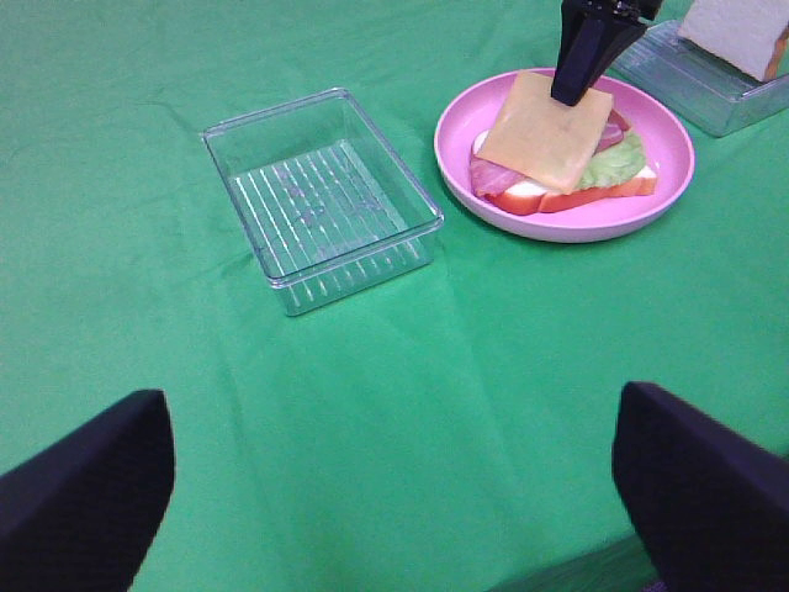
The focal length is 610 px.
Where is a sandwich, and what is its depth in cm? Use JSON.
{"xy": [549, 157], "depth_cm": 49.4}
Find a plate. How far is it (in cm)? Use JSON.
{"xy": [614, 216], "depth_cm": 48.6}
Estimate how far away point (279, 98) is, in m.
0.620
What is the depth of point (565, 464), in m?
0.364
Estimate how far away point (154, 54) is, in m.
0.683
